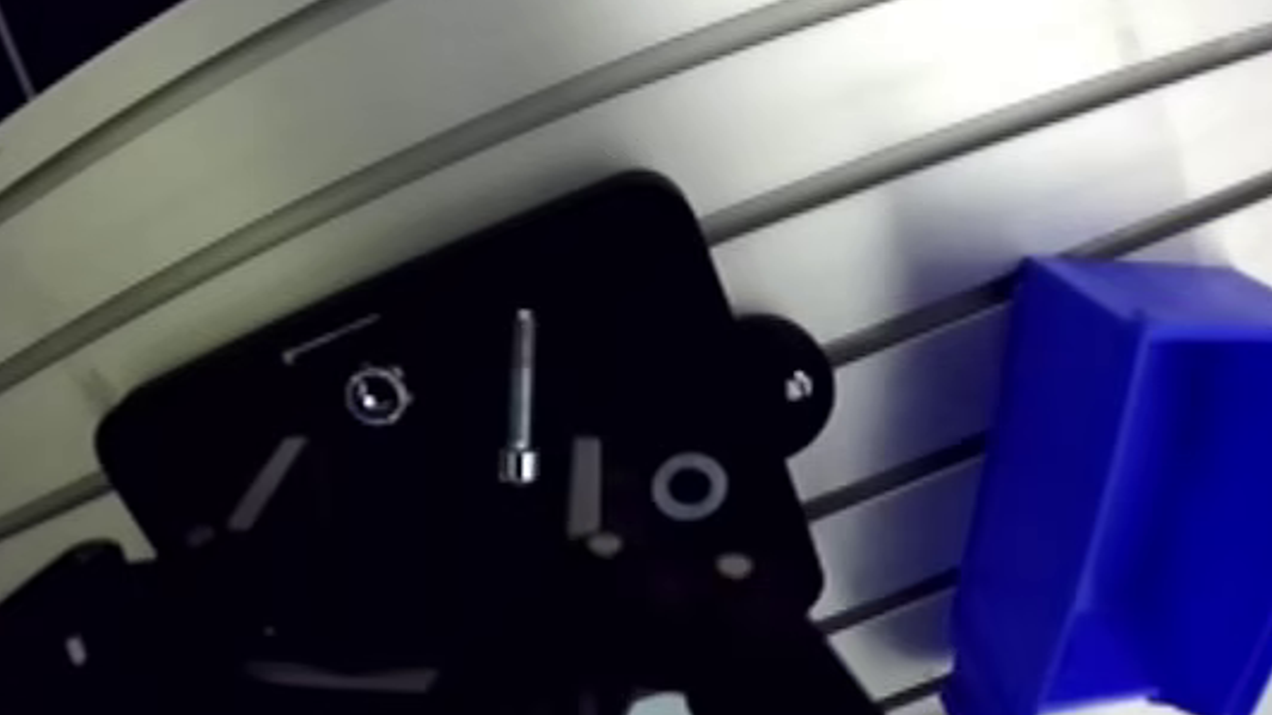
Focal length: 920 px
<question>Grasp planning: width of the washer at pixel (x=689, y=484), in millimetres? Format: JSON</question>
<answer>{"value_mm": 23}</answer>
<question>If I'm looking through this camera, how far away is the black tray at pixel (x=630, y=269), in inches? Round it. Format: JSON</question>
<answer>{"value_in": 10}</answer>
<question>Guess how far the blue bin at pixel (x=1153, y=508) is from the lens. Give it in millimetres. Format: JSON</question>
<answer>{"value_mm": 296}</answer>
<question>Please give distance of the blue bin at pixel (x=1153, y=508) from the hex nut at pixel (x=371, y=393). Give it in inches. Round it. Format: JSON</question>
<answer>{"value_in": 11}</answer>
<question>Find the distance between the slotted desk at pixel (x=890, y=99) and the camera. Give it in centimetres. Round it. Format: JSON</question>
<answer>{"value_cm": 24}</answer>
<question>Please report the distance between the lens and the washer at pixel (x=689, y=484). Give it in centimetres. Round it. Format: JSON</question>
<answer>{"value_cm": 28}</answer>
